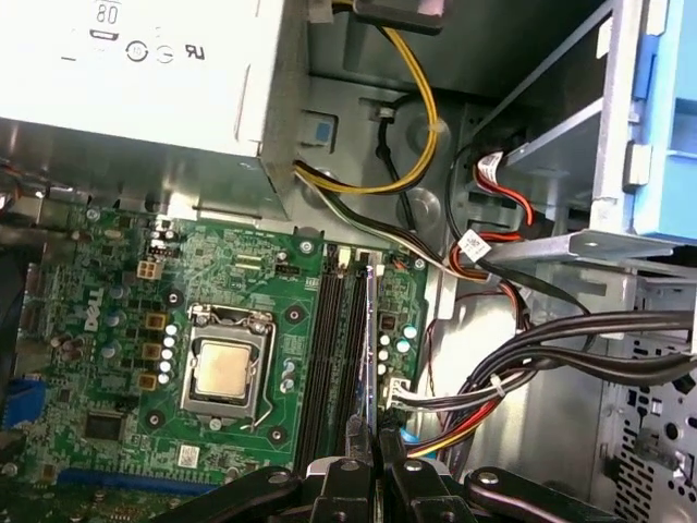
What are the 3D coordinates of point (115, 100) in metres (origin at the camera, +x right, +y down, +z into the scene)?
(-0.069, -0.050, 0.128)

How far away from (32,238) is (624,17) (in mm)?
280

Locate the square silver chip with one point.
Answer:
(223,372)

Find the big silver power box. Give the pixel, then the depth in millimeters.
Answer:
(143, 65), 129 millimeters

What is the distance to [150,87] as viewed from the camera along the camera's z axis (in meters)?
0.129

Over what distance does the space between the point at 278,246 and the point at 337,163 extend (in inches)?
2.69

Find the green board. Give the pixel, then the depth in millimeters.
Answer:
(252, 263), 269 millimeters

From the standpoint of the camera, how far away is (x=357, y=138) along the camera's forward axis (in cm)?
28.7

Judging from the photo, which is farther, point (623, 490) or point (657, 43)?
point (623, 490)

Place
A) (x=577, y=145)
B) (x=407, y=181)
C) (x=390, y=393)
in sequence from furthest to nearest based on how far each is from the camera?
(x=390, y=393) > (x=407, y=181) > (x=577, y=145)

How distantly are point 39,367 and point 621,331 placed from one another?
315 mm

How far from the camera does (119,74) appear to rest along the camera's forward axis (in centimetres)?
12.8

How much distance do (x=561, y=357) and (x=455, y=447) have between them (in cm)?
7.1

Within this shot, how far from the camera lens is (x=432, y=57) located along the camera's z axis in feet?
0.779

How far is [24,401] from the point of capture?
0.793 ft

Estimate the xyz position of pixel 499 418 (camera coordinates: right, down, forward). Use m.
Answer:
(0.105, 0.105, 0.296)

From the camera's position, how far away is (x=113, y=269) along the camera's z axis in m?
0.263

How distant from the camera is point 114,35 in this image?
12.9cm

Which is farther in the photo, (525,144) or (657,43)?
(525,144)

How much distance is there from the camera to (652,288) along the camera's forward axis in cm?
27.9
